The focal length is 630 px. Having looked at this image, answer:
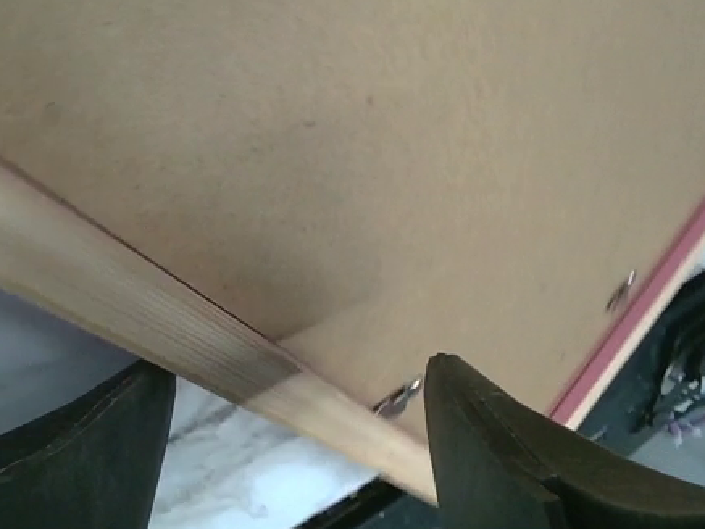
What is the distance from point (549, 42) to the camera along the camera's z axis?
0.634ft

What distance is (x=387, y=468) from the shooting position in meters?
0.21

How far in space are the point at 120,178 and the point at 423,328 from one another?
115 mm

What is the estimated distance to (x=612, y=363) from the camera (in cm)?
30.5

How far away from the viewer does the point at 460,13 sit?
165 millimetres

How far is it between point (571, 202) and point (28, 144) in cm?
19.0

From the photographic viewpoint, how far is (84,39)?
10.9 cm

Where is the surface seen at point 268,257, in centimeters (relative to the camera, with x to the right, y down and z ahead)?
(-2.1, -0.2, 15.3)

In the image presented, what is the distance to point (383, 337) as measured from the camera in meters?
0.20

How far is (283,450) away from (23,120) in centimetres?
12.5

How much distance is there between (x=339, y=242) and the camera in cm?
16.7

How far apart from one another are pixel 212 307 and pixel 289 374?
31 millimetres

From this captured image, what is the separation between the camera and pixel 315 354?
0.18 metres

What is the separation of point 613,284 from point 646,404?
166mm

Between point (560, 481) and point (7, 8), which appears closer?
point (560, 481)

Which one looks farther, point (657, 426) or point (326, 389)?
point (657, 426)

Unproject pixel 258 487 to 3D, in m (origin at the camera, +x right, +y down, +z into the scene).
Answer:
(-0.029, 0.070, 0.194)

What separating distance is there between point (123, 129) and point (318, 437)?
0.331ft

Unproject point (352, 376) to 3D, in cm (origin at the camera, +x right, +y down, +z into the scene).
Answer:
(0.0, 3.4, 19.1)

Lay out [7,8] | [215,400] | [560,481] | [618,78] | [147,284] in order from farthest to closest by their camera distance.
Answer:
[618,78]
[215,400]
[147,284]
[7,8]
[560,481]

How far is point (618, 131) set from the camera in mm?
242

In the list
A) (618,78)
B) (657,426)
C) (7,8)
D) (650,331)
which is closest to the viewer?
(7,8)
